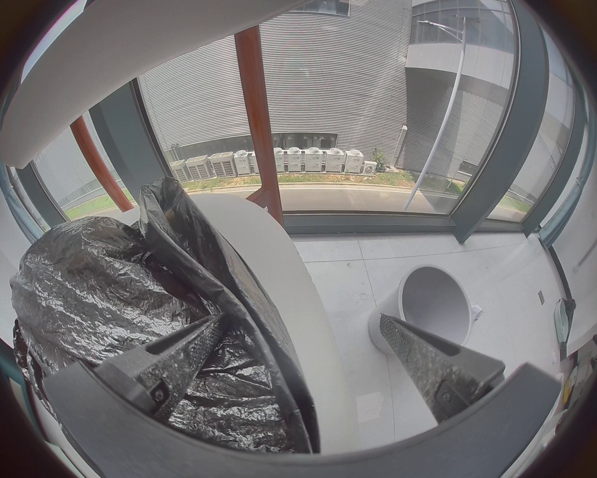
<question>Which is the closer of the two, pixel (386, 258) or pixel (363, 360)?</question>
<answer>pixel (363, 360)</answer>
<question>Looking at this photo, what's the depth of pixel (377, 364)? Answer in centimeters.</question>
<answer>38.9</answer>
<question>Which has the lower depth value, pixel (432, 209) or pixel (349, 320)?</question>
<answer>pixel (349, 320)</answer>
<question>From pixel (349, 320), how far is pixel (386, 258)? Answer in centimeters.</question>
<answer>31.2</answer>
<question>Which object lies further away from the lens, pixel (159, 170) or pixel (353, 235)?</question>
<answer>pixel (353, 235)</answer>
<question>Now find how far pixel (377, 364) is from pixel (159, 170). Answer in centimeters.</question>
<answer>98.9</answer>
